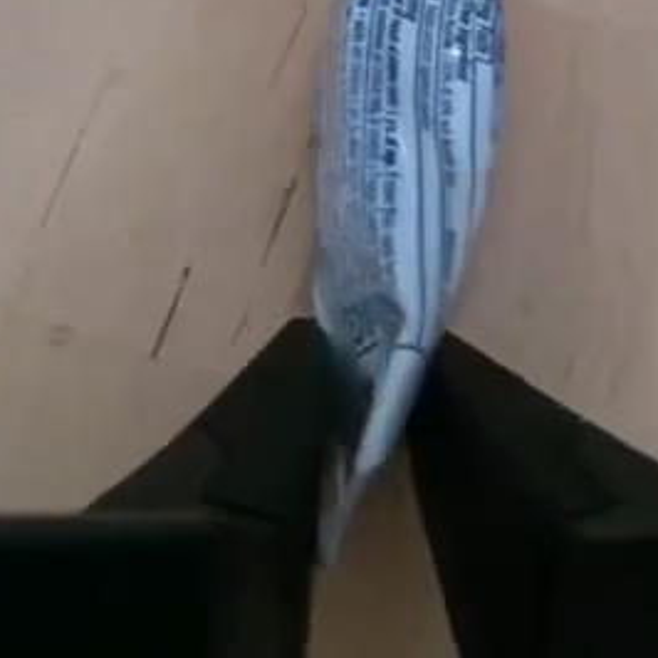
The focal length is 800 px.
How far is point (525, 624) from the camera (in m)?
0.06
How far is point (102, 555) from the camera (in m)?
0.04
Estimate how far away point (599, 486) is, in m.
0.06
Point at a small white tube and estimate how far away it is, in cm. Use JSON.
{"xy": [409, 144], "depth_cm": 8.6}
